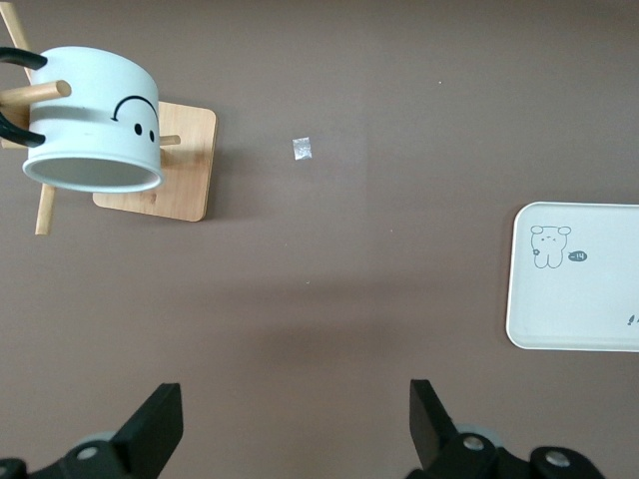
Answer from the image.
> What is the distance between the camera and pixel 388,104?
548 mm
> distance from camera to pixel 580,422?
592 mm
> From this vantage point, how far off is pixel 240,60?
542 mm
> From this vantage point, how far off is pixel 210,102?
547 mm
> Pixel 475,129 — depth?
551 mm
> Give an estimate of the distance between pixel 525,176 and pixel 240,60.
441 mm
